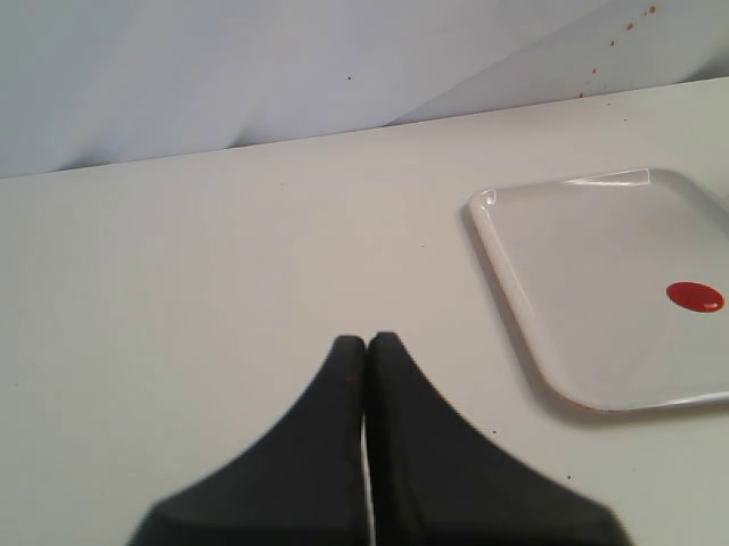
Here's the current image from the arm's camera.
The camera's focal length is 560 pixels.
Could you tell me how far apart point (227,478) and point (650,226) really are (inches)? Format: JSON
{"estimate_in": 18.2}

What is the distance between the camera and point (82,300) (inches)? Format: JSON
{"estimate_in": 18.4}

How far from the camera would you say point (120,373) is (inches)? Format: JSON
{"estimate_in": 15.3}

